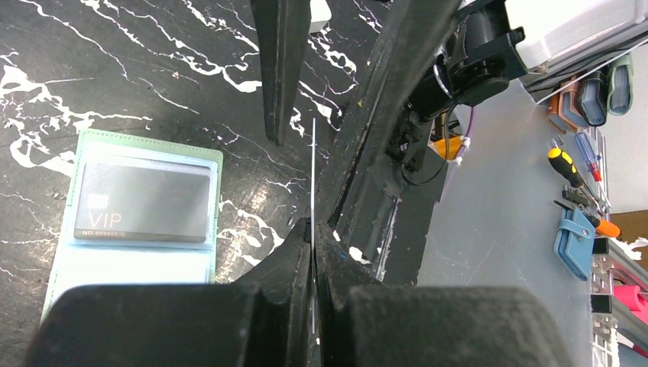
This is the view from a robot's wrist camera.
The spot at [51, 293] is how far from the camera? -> Roughly 20.6 cm.
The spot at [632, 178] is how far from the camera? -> Roughly 166.9 cm.
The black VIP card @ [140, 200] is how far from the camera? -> Roughly 23.9 cm.
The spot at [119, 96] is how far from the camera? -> Roughly 26.0 cm.
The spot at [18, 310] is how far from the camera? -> Roughly 20.1 cm.
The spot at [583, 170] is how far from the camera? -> Roughly 64.9 cm.
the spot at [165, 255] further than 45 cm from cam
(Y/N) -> N
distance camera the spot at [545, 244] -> Depth: 52.4 cm.
